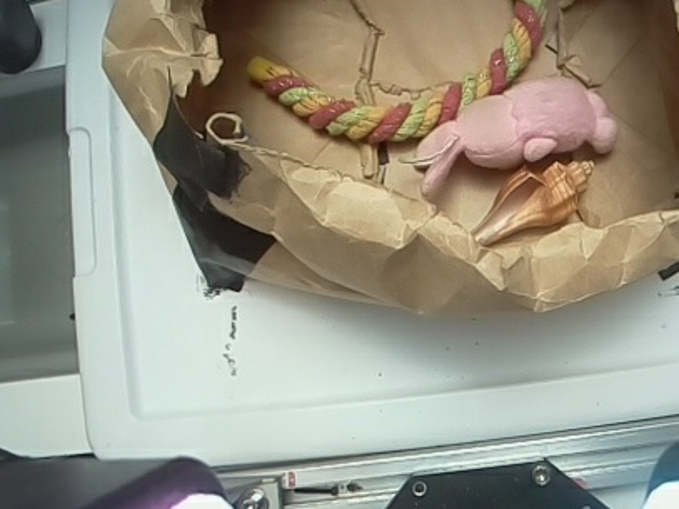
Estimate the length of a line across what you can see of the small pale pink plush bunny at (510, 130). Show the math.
Physical size ≈ 9.8 cm
Edges: (415, 154), (606, 107)
Size in pixels = sqrt((606 - 415)^2 + (154 - 107)^2) = 197 px
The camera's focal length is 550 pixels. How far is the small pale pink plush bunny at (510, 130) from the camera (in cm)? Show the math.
Distance = focal length * physical size / size in pixels = 550 * 9.8 / 197 = 27.4 cm
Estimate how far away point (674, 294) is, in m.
0.28
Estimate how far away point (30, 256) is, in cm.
30.5
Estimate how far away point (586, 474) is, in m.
0.28
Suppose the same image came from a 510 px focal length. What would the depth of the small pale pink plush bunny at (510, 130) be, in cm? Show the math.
Distance = focal length * physical size / size in pixels = 510 * 9.8 / 197 = 25.4 cm
